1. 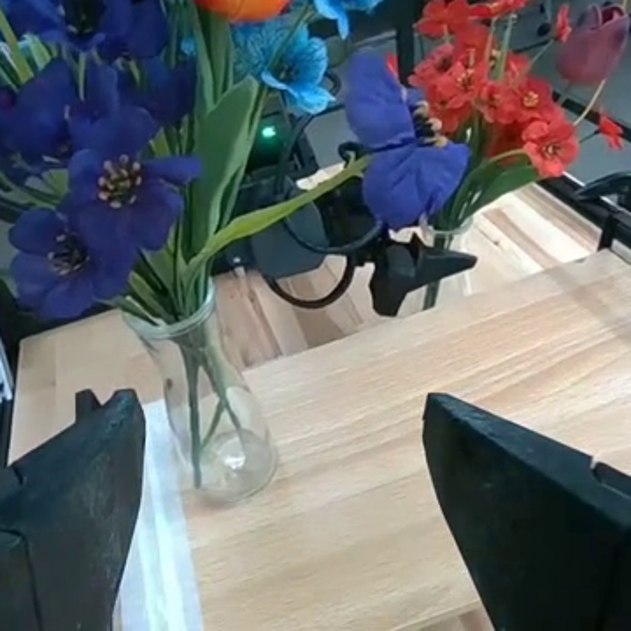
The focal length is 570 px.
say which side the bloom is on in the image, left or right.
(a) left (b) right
a
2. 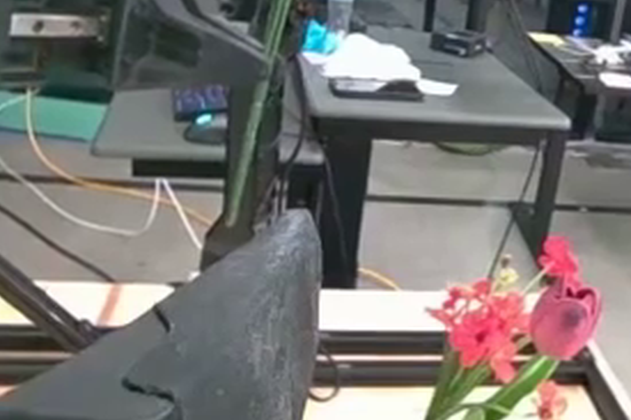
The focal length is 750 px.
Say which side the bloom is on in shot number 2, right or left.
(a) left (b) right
b
